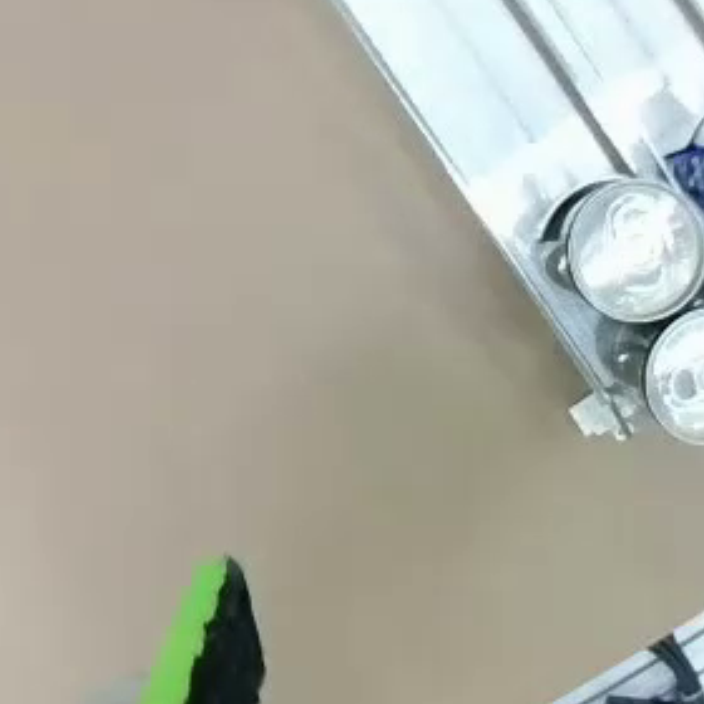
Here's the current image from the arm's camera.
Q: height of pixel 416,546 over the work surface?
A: 0.0 cm
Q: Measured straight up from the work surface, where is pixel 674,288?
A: 12.7 cm
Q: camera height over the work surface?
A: 44.7 cm
